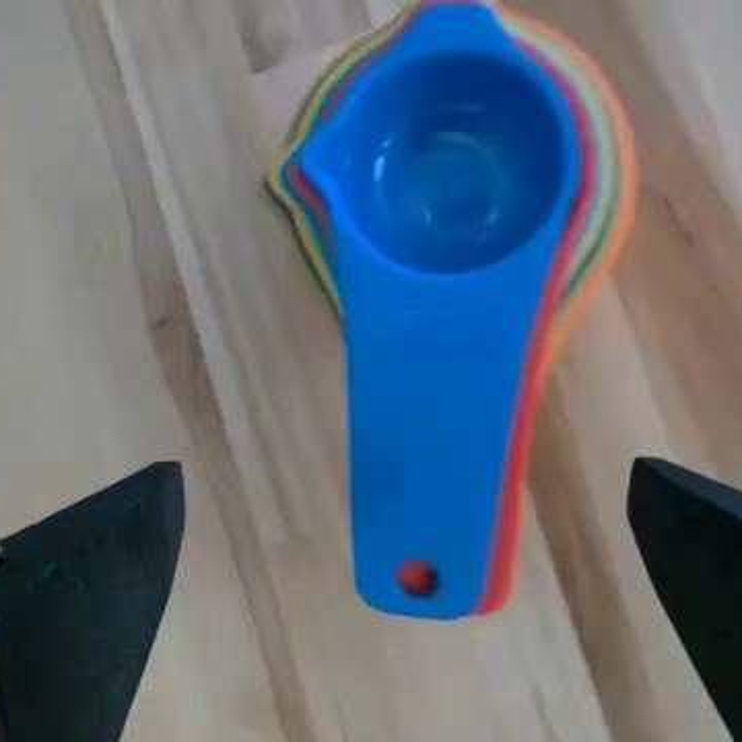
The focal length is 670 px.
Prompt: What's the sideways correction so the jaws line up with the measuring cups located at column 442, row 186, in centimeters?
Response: right: 1

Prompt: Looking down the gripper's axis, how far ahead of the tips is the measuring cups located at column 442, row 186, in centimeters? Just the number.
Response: 6

